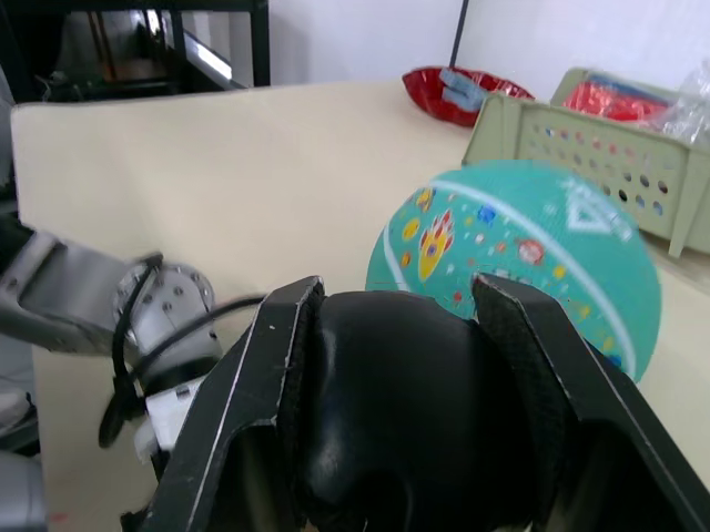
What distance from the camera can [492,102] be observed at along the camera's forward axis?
54.6 cm

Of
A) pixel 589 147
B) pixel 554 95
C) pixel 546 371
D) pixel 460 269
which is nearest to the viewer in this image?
pixel 546 371

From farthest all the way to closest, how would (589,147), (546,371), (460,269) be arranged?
1. (589,147)
2. (460,269)
3. (546,371)

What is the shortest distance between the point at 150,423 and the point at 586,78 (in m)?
0.761

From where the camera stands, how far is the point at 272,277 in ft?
1.296

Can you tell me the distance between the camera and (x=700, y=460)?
11.26 inches

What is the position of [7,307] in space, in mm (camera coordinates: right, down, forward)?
(-186, 25, 227)

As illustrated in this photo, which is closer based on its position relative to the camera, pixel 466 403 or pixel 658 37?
pixel 466 403

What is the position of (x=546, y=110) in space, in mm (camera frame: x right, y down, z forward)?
(232, -182, 509)

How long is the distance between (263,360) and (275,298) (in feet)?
0.055

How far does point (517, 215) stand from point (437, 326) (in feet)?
0.517

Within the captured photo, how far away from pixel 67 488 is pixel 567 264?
29.8cm

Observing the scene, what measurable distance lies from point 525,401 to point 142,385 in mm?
229

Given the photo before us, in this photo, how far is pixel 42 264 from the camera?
24.1 centimetres

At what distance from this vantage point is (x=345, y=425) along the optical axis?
0.063 metres

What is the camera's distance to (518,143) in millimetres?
544

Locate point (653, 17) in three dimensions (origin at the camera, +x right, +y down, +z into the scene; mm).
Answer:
(515, -419, 721)

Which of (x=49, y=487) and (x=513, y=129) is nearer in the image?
(x=49, y=487)

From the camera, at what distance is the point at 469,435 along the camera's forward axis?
2.52 inches

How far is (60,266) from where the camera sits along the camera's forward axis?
0.818 ft

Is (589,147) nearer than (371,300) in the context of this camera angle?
No

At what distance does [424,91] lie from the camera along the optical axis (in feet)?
2.597

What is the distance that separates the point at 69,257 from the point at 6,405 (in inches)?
36.90
